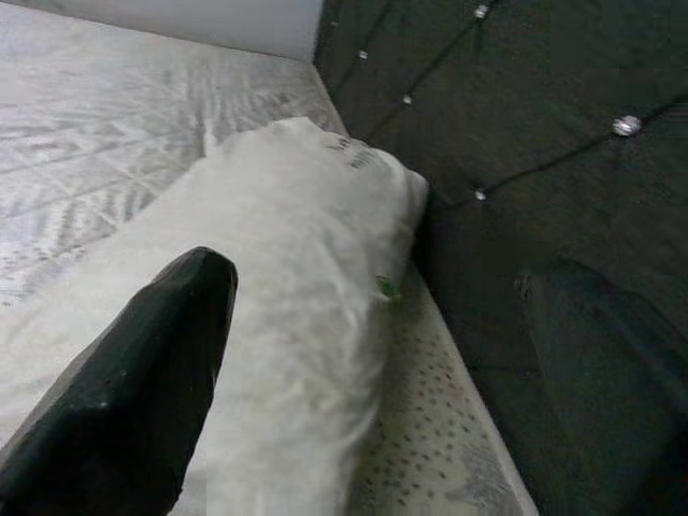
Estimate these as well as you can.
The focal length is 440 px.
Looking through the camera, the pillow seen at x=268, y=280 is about 38.6cm away.
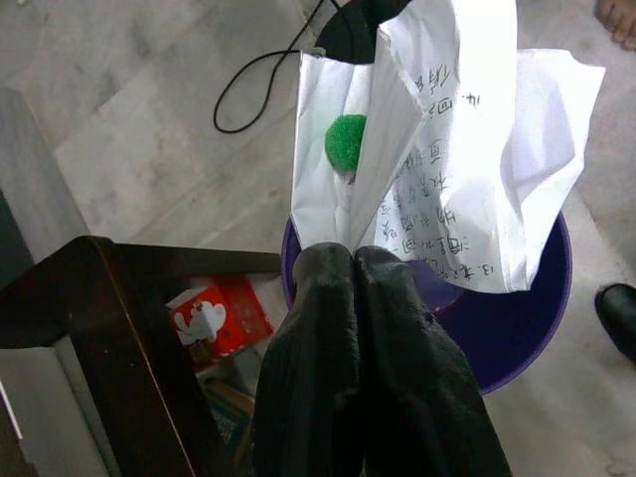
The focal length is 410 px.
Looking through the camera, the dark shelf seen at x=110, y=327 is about 32.0cm away.
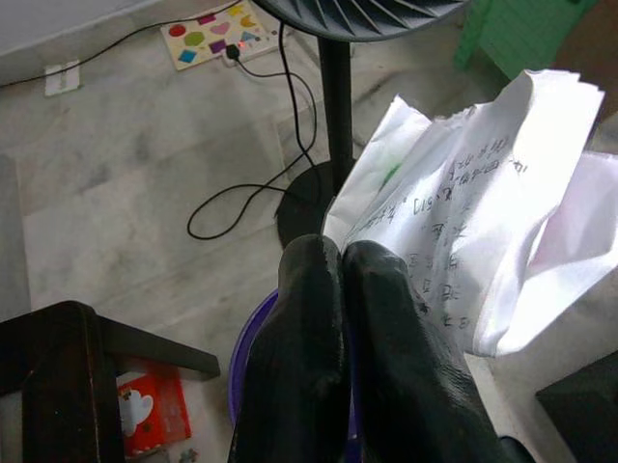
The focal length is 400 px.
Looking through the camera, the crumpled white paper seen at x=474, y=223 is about 8.9cm away.
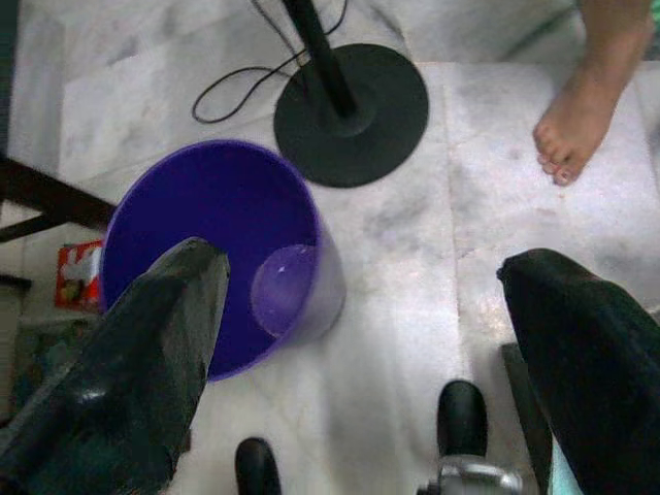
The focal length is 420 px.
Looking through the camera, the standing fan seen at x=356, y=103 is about 74.5cm away.
